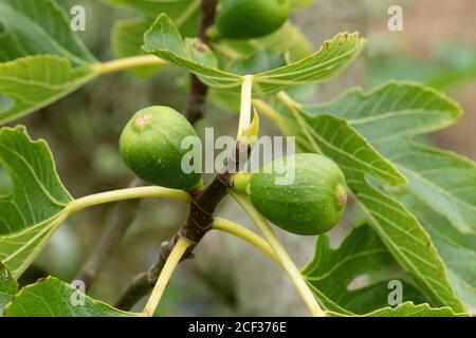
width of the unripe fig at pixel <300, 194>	3.4 centimetres.
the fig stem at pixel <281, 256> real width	0.4 centimetres.
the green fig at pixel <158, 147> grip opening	3.7 centimetres.
